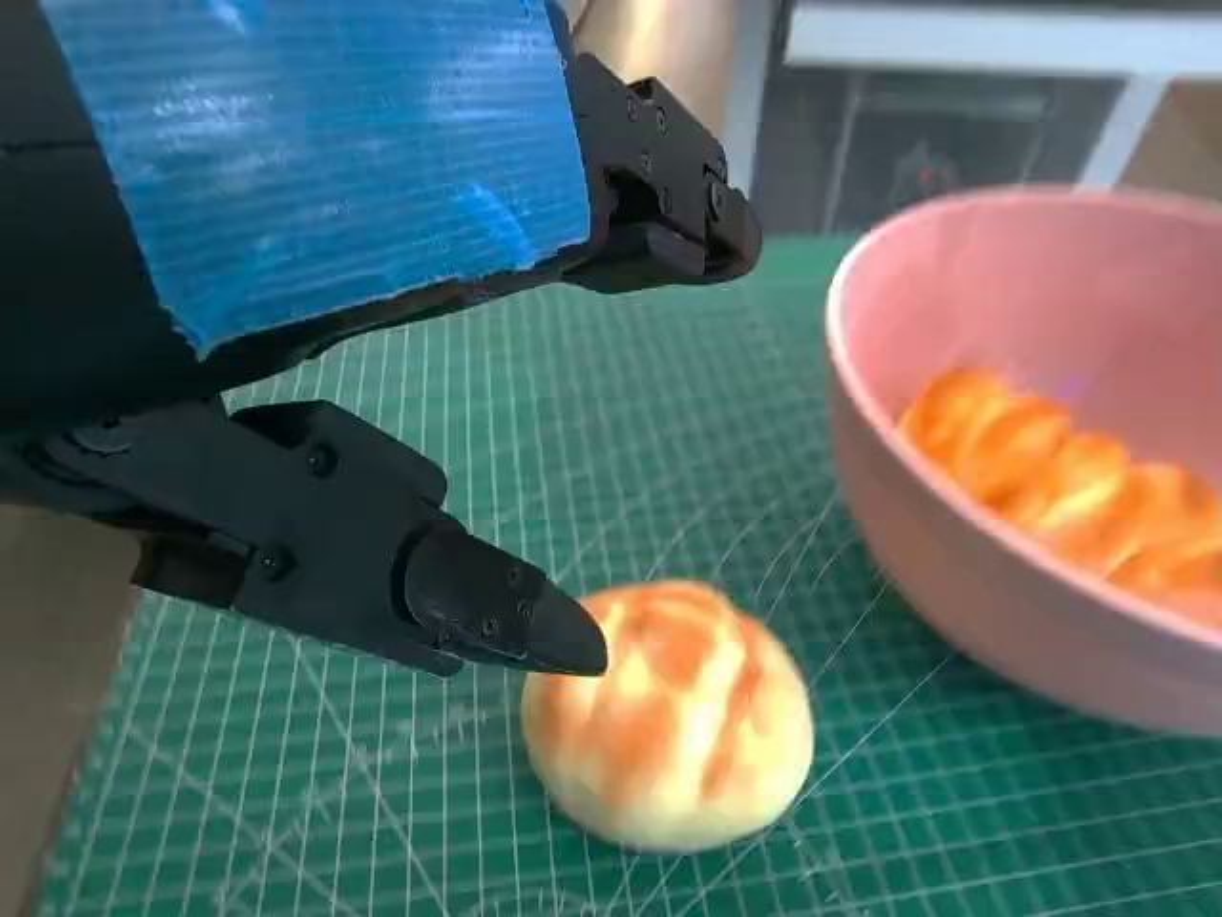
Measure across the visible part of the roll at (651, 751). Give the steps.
Real span: about 7.4 cm
Opposite edges: (594, 836), (746, 614)
Apparent span = sqrt((746 - 594)^2 + (836 - 614)^2) = 269 px
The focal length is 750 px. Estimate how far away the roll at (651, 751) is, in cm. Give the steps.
Depth = focal length * real span / apparent span = 750 * 7.4 / 269 = 20.6 cm
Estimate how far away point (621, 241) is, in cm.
10.7
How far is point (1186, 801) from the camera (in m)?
0.221
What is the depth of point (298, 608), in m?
0.081
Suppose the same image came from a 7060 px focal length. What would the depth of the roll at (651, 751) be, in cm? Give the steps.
Depth = focal length * real span / apparent span = 7060 * 7.4 / 269 = 194.2 cm
